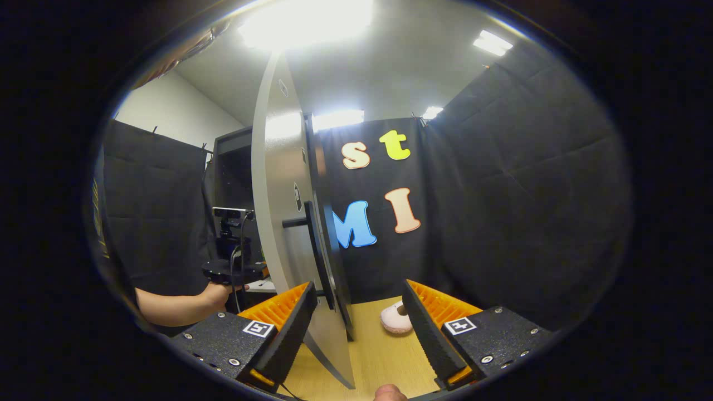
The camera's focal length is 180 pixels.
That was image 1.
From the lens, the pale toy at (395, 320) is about 51 cm away.
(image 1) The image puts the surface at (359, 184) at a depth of 113 cm.
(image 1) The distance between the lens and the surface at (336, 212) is 108 cm.
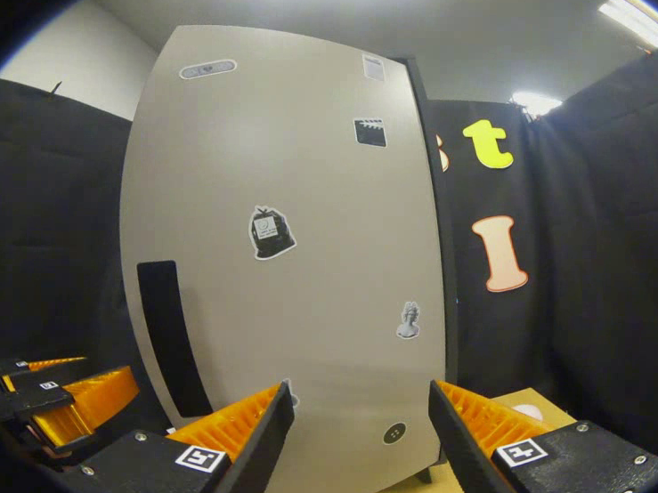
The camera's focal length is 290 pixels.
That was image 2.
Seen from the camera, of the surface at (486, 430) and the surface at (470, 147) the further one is the surface at (470, 147).
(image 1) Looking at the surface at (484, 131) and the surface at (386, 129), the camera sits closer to the surface at (484, 131).
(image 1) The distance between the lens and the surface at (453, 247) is 92 cm.
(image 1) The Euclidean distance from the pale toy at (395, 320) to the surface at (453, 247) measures 63 cm.
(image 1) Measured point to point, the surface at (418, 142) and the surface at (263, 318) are 139 cm apart.
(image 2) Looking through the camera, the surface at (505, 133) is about 99 cm away.
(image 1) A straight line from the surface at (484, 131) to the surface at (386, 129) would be 77 cm long.
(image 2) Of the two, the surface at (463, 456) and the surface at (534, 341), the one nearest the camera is the surface at (463, 456).
